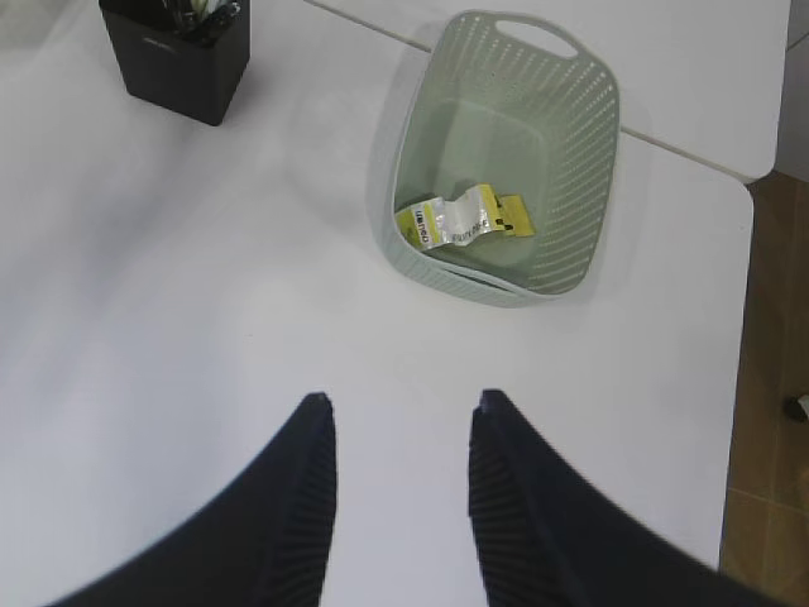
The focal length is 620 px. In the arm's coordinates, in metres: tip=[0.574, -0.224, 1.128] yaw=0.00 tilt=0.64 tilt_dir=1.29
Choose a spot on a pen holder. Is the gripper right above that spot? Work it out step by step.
Pen holder: at (192, 79)
Going straight down, the gripper lands at: (296, 399)
Offset right in the image ≈ -0.079 m
Offset up in the image ≈ 0.221 m
Image right, in the arm's axes = (cos(yaw), sin(yaw)) = (cos(0.00), sin(0.00)) = (1.000, 0.000)
Image up, in the arm's axes = (-sin(yaw), cos(yaw)) = (0.000, 1.000)
Move = offset right * image right + offset up * image up = -0.079 * (1.000, 0.000) + 0.221 * (0.000, 1.000) = (-0.079, 0.221) m
New position = tip + move = (0.574, -0.224) + (-0.079, 0.221) = (0.495, -0.003) m
Distance to move = sqrt((-0.079)^2 + 0.221^2) = 0.235 m
Lined up (within 0.02 m)? 0.235 >= 0.02, so no
